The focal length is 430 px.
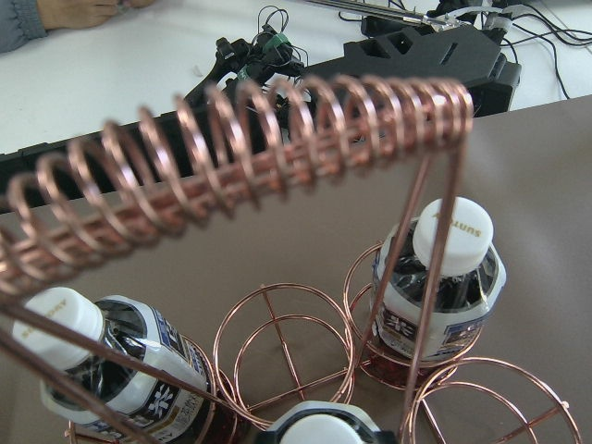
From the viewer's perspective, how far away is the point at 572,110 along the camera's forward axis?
49.7cm

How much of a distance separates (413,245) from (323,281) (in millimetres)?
208

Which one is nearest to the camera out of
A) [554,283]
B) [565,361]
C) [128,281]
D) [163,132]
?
[565,361]

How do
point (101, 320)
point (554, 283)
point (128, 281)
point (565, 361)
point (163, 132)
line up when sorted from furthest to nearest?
point (163, 132)
point (128, 281)
point (554, 283)
point (565, 361)
point (101, 320)

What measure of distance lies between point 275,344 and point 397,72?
358 mm

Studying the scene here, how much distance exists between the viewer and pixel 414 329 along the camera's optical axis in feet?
0.72

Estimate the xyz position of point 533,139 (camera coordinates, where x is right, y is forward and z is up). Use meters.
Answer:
(0.264, 0.479, 0.095)

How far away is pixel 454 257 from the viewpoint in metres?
0.18

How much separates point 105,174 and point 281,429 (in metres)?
0.45

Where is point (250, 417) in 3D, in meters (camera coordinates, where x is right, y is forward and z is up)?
(-0.031, 0.291, -0.131)

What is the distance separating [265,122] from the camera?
0.08 metres

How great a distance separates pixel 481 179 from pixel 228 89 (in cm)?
36.5

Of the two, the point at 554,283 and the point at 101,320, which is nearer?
the point at 101,320

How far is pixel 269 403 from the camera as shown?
13.85 inches

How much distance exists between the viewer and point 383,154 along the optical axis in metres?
0.08

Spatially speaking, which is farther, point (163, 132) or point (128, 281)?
point (163, 132)

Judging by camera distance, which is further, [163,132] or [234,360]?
[163,132]

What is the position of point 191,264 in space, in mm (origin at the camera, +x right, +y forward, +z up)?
(-105, 434, -40)

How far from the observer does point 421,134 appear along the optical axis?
3.02 inches

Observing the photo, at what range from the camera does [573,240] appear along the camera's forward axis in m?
0.41

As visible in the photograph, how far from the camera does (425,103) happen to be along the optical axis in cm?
7.7

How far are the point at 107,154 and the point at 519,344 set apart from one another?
37.6 cm

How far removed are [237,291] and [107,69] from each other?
2.000ft
